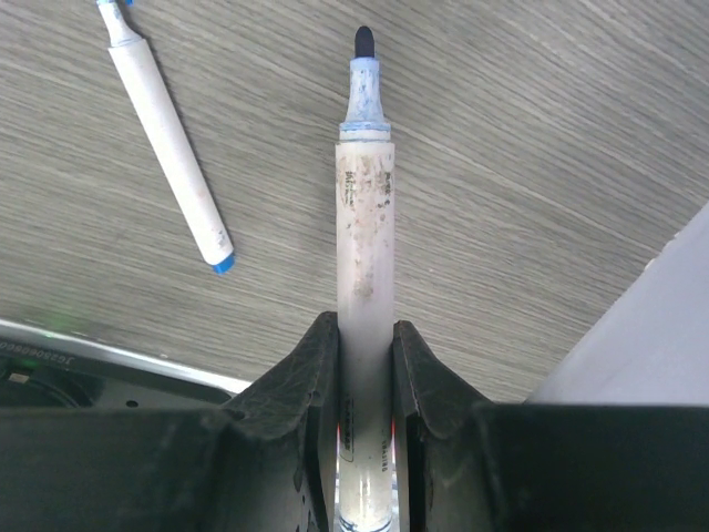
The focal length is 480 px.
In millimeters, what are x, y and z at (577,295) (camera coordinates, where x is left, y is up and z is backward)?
(-117, -15, -245)

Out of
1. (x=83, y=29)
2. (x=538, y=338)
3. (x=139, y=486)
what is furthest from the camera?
(x=538, y=338)

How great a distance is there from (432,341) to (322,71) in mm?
147

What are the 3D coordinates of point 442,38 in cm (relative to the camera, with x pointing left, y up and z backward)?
(-3.2, 8.2, -17.3)

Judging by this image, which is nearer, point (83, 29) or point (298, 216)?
point (83, 29)

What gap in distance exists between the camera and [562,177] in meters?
0.206

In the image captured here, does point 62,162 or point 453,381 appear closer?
point 453,381

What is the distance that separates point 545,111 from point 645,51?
4.2cm

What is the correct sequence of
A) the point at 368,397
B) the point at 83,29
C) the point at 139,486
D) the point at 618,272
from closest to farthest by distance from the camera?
the point at 139,486 → the point at 368,397 → the point at 83,29 → the point at 618,272

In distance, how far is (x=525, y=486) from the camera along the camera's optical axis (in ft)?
0.099

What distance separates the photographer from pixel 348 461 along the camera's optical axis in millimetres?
121

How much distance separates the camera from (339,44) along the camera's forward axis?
0.564ft

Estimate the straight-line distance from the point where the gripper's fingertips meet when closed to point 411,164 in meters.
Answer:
0.082

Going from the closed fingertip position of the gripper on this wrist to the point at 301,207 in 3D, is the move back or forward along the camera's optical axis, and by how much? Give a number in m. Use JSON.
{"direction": "forward", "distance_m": 0.057}

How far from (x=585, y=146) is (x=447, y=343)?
119 millimetres

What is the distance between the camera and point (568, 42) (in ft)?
0.577

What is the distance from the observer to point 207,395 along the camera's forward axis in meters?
0.258

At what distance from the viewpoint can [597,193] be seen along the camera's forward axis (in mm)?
212

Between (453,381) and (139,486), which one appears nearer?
(139,486)

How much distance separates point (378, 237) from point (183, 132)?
105 millimetres

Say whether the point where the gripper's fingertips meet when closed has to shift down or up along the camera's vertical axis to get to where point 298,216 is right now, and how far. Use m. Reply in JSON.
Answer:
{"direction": "up", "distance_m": 0.041}

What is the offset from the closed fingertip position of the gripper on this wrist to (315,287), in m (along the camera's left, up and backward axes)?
(0.022, 0.009, -0.081)

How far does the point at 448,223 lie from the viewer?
0.707 ft

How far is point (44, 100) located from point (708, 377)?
0.306m

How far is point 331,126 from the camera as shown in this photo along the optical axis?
0.617 ft

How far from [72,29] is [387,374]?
15.4cm

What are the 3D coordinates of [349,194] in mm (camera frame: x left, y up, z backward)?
(1, 17, -115)
